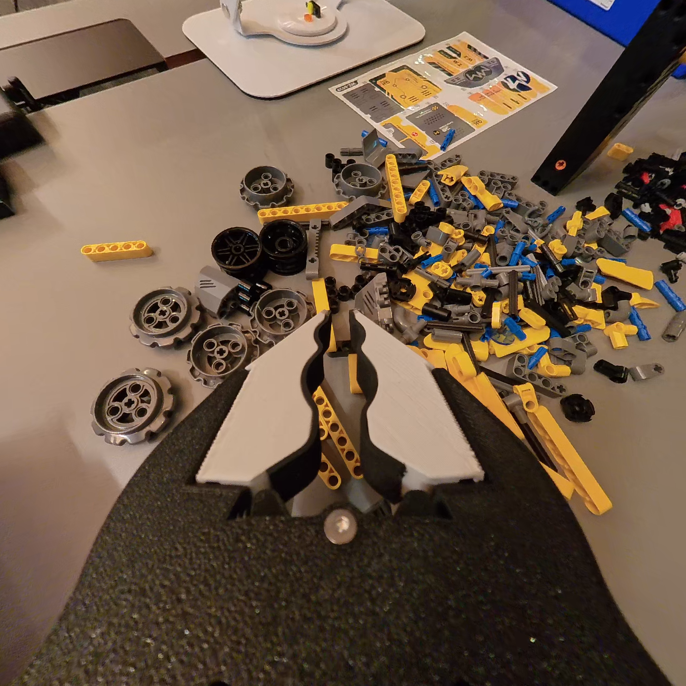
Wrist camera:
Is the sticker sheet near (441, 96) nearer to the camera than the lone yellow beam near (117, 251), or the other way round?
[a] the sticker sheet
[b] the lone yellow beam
b
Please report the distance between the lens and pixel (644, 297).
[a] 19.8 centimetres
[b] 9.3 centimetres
a
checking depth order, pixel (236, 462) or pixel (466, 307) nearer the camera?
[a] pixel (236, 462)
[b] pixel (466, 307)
a
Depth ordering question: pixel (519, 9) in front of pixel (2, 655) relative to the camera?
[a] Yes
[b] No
b
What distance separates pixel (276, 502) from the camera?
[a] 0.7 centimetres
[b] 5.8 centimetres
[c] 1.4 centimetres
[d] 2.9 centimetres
b
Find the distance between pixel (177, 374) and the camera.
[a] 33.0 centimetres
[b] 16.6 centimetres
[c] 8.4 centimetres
b
